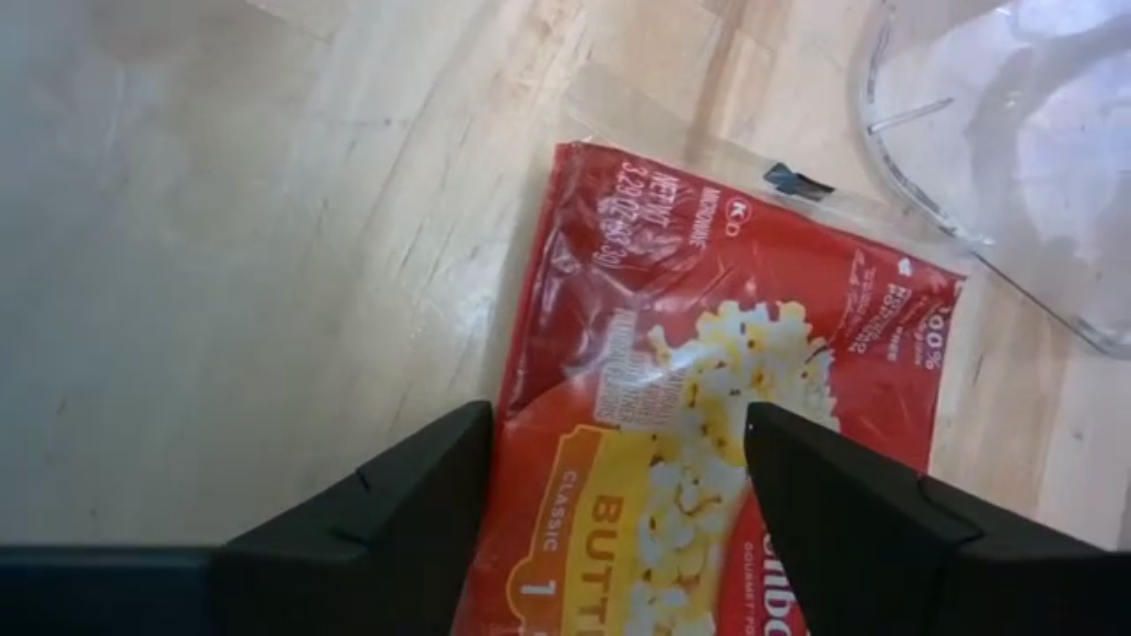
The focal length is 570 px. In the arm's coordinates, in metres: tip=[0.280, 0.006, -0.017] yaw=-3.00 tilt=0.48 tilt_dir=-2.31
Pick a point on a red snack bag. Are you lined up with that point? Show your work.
Red snack bag: pixel (709, 306)
Spot straight below the gripper: (623, 422)
Error right in the image ≈ 0.011 m
Error up in the image ≈ 0.023 m
Image right, in the arm's axes = (cos(yaw), sin(yaw)) = (cos(-3.00), sin(-3.00)) = (-0.990, -0.141)
Image up, in the arm's axes = (-sin(yaw), cos(yaw)) = (0.141, -0.990)
Move = error right × image right + error up × image up = 0.011 × (-0.990, -0.141) + 0.023 × (0.141, -0.990) = (-0.008, -0.024) m
Target = tip + move = (0.280, 0.006) + (-0.008, -0.024) = (0.272, -0.018) m
Distance to move = √((-0.008)² + (-0.024)²) = 0.025 m
Lined up (within 0.02 m)? 0.025 ≥ 0.02, so no
